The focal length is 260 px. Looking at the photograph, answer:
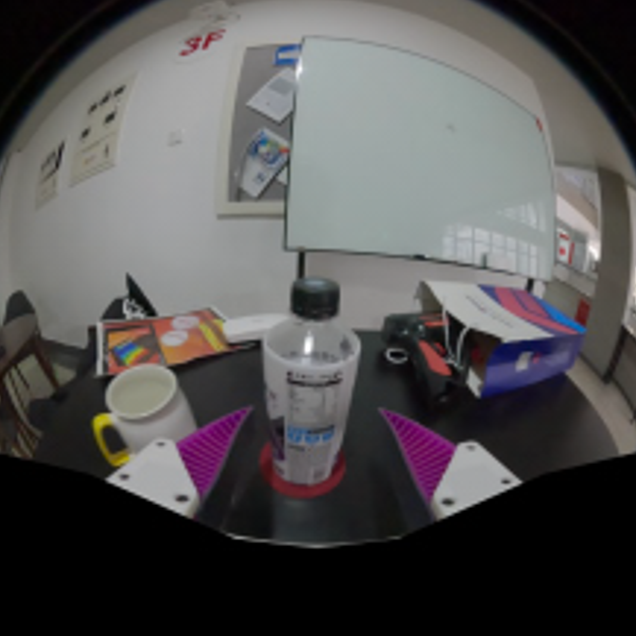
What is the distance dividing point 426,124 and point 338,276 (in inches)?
30.78

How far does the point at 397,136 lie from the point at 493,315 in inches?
23.67

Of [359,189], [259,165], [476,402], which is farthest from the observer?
[259,165]

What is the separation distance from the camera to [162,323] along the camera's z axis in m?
0.481

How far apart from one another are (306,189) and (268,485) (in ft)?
2.321

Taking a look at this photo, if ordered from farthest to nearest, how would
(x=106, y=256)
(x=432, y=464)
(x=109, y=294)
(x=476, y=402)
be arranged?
(x=109, y=294) > (x=106, y=256) > (x=476, y=402) > (x=432, y=464)

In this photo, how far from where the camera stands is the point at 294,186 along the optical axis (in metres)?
0.668

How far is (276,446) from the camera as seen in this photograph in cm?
18.8

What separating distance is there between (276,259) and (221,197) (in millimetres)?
400

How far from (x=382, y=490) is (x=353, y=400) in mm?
145

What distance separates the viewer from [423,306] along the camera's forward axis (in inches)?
22.24

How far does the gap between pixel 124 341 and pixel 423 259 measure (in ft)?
2.672

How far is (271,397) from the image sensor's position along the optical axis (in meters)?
0.167

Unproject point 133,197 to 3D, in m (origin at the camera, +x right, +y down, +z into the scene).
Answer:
(-0.988, -0.641, 0.978)

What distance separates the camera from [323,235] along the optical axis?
2.358 feet

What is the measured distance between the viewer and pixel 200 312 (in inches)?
21.55

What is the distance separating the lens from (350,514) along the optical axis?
0.183m

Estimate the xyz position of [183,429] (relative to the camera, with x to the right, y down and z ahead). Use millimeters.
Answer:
(-129, 107, 204)

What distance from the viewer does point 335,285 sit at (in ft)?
0.516

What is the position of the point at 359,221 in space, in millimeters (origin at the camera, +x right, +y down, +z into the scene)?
(120, -282, 707)

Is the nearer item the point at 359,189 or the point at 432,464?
the point at 432,464

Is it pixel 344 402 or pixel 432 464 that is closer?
pixel 432 464

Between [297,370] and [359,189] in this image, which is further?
[359,189]
